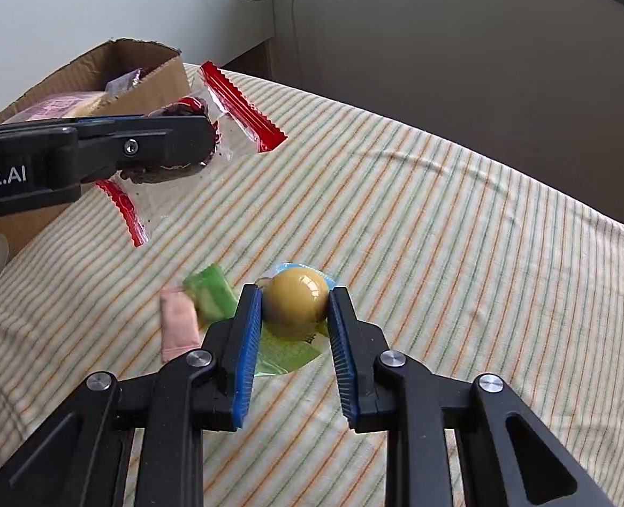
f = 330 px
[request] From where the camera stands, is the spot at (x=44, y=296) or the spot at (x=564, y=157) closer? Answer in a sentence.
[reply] The spot at (x=44, y=296) is nearer the lens.
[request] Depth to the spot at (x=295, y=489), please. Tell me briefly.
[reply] Estimated at 5.1 in.
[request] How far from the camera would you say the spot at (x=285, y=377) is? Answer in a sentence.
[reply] The spot at (x=285, y=377) sits about 6.3 in away.
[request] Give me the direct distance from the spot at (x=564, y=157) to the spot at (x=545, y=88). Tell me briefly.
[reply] About 6.0 in.
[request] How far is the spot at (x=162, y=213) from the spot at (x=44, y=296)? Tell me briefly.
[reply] roughly 5.6 in
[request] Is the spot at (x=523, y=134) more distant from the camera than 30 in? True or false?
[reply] False
